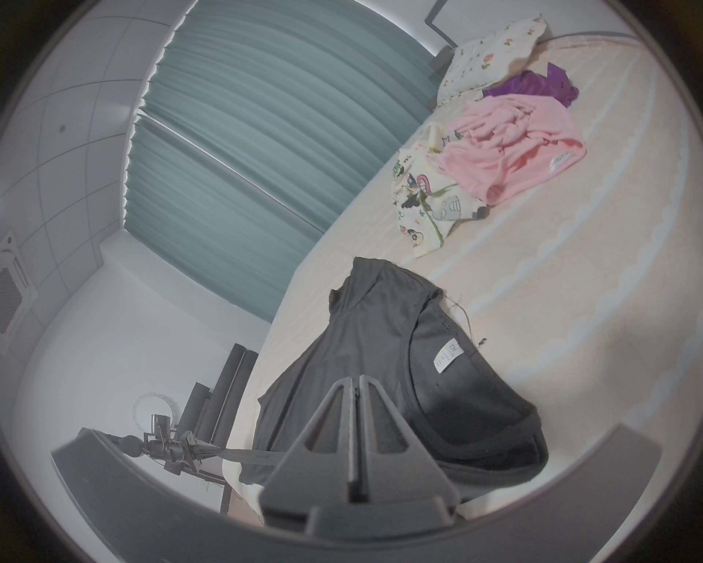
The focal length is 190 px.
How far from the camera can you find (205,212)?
1.560m

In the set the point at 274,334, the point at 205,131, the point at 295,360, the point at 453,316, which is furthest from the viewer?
the point at 205,131

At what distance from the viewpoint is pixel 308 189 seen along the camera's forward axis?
1484 mm

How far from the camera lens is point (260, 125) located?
1.138 meters

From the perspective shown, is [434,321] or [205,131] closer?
[434,321]

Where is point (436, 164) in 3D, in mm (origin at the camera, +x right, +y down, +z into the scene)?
(133, -183, 255)

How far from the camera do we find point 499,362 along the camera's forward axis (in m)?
0.121

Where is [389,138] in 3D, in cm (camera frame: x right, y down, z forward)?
(28.9, -108.7, 122.7)

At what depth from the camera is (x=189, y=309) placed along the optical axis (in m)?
1.902

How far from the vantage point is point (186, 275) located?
2.017m

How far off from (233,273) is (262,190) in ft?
3.545

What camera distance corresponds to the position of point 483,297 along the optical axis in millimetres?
166

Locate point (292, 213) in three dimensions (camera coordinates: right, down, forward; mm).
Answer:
(-528, -613, 1616)

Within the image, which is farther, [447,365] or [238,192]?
[238,192]

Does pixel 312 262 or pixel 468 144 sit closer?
pixel 468 144

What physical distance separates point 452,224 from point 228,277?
242.5 centimetres

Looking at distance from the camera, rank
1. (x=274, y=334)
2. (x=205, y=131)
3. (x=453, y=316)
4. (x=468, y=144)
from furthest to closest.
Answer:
(x=205, y=131) → (x=274, y=334) → (x=468, y=144) → (x=453, y=316)

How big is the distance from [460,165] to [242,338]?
8.739 ft

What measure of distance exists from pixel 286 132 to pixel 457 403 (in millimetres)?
1744

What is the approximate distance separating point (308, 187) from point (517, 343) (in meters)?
1.666

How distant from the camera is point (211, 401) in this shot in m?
1.501

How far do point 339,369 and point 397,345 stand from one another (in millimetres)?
113

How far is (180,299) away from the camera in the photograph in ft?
6.124
